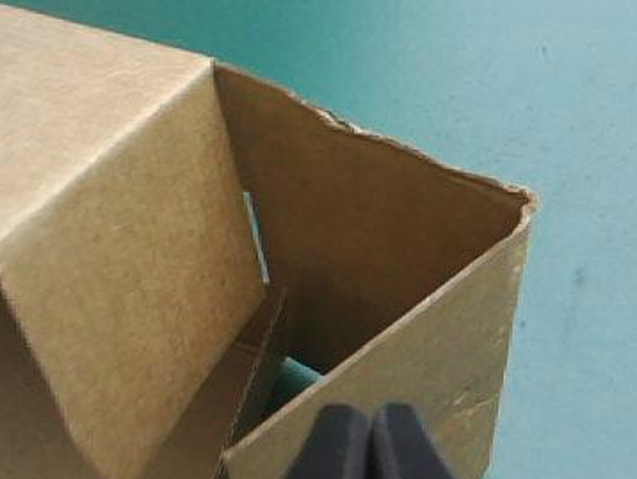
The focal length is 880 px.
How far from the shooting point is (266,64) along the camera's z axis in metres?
0.505

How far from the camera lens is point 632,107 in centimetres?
46.5

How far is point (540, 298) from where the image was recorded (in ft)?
1.361

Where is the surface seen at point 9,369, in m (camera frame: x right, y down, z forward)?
(-0.143, 0.060, 0.416)

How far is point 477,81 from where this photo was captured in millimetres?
484

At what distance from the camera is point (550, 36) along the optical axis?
495mm

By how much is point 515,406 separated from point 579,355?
3.9cm

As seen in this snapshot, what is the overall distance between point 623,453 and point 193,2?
0.351 metres

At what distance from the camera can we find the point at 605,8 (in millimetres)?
502

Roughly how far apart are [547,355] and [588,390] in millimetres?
24

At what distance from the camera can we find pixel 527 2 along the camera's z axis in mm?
510

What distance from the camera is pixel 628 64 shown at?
480 mm

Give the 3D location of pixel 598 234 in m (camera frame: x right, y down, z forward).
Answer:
(0.138, -0.003, 0.429)

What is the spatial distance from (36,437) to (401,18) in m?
0.300

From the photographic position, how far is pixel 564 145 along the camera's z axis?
1.501 feet

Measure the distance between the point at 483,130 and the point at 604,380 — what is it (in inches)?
5.84

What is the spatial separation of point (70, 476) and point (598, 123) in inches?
12.32

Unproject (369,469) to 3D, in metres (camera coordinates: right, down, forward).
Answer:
(0.006, 0.027, 0.103)

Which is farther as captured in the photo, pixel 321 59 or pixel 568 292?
pixel 321 59
